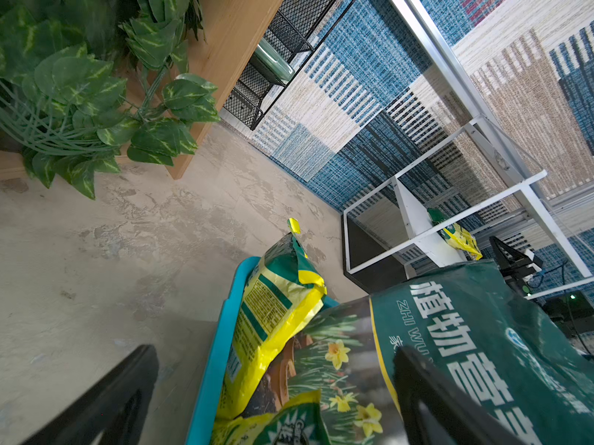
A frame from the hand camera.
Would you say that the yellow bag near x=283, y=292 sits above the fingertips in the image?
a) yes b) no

a

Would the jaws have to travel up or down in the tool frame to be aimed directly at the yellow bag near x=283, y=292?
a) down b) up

a

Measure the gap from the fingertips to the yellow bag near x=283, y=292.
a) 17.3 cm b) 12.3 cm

b

